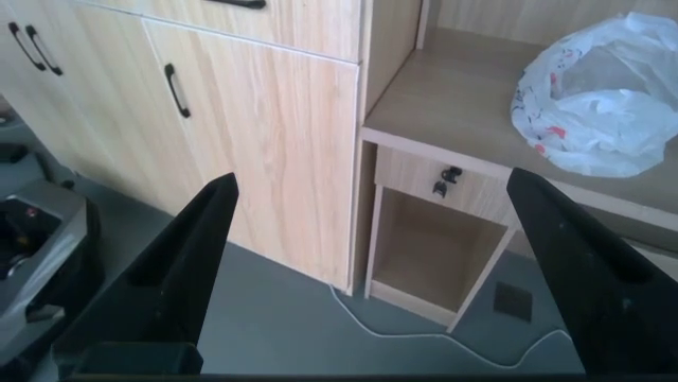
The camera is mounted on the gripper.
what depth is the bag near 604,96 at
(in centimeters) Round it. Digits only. 45
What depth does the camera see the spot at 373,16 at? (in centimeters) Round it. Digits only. 49
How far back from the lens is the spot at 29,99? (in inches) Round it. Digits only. 41
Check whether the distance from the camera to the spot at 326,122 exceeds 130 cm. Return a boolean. False
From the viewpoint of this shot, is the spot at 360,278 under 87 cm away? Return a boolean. False
